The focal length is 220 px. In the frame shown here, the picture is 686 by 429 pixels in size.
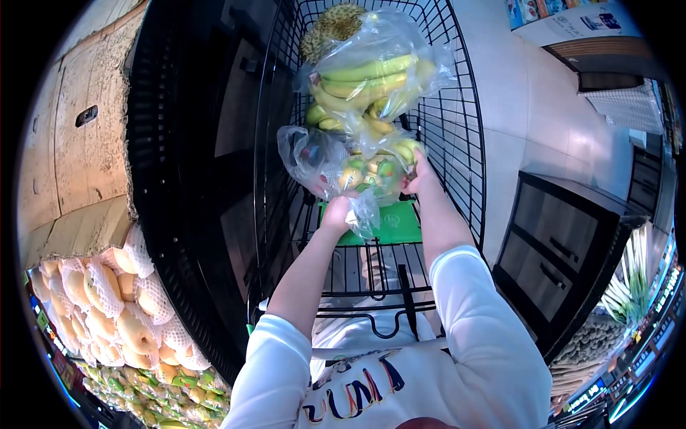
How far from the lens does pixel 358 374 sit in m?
0.26

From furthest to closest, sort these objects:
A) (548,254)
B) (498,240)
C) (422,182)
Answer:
(498,240) > (548,254) > (422,182)

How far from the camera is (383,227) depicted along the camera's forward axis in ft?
1.81

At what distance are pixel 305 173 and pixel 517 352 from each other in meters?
0.51

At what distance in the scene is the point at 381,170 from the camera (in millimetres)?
590

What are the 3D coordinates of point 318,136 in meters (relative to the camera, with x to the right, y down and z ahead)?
(-0.106, -0.224, 0.589)

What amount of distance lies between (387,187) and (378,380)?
1.502 ft

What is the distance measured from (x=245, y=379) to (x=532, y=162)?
6.474 feet

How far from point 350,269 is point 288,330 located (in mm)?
626

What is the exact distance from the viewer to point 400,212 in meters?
0.60

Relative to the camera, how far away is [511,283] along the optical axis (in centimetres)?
127.6

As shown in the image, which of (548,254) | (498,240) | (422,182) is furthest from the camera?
(498,240)

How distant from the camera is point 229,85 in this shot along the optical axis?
1.208ft

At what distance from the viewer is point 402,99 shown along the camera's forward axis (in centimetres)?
51.8

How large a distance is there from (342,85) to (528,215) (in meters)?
1.44

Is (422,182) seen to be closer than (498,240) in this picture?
Yes

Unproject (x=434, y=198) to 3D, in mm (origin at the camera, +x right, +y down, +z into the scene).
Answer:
(169, -38, 451)

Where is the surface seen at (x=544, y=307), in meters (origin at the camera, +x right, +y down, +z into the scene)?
(1.155, 0.562, 0.885)

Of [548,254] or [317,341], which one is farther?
[548,254]

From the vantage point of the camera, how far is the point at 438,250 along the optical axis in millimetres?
360

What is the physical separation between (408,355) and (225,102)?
0.61 m

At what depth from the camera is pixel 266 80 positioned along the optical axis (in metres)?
0.55
